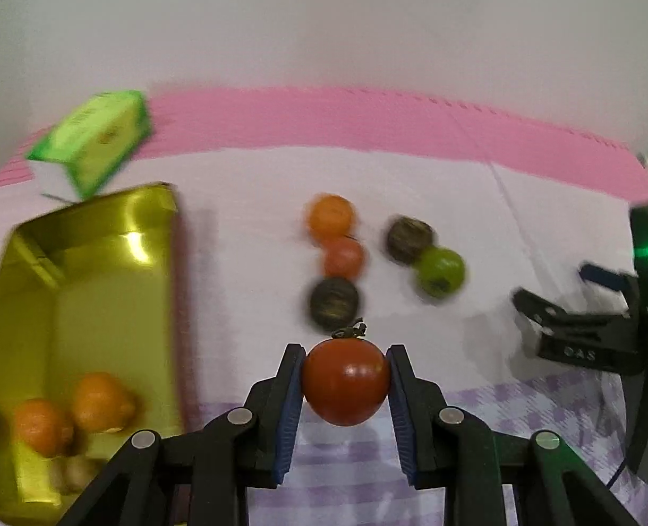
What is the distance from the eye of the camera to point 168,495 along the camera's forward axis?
0.194 feet

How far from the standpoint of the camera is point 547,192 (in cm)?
33.1

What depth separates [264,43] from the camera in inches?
13.86

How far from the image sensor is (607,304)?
0.244 meters

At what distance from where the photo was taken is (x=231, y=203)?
0.911 feet

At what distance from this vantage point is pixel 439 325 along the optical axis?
225mm

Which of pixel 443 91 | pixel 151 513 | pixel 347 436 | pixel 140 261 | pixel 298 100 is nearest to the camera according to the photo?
pixel 151 513

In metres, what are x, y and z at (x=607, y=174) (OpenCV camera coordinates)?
(0.477, -0.157, 0.386)

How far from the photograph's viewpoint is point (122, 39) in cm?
30.4

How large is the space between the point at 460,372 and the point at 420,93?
0.394 metres

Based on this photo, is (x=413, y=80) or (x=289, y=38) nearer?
(x=289, y=38)

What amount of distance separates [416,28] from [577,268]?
1.161 feet

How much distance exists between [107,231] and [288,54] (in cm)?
31.0

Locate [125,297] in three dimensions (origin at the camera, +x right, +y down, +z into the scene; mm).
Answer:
(-154, 25, 219)

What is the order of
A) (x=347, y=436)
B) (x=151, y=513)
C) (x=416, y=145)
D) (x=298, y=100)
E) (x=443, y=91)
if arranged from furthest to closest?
(x=443, y=91) → (x=298, y=100) → (x=416, y=145) → (x=347, y=436) → (x=151, y=513)

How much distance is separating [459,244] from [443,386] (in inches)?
5.04

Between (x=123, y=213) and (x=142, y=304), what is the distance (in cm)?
7.8

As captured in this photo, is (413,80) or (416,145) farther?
(413,80)

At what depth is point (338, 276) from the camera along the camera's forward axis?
0.700ft

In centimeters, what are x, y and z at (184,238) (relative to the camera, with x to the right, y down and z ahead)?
(-10.9, -2.0, 23.9)

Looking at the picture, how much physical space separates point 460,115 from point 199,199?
363mm

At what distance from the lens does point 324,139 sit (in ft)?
1.113

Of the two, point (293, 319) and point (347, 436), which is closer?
point (347, 436)
